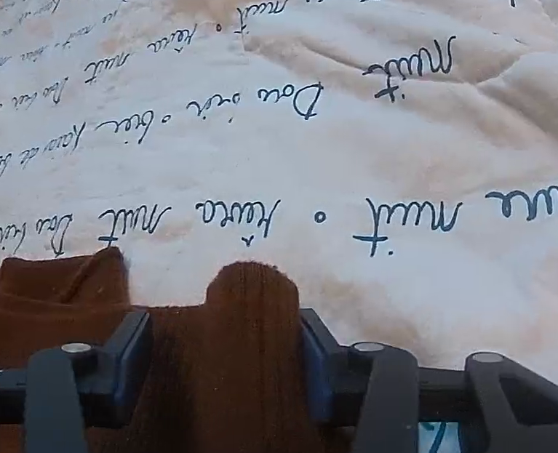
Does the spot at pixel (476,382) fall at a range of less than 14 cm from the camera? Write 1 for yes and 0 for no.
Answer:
1
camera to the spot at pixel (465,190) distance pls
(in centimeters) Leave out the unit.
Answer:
15.6
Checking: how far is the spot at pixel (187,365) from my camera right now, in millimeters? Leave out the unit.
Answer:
137
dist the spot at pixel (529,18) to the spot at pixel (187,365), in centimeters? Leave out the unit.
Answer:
16.2
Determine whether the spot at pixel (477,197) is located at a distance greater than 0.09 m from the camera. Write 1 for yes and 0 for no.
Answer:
1
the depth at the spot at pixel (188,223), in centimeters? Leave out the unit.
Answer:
21.5
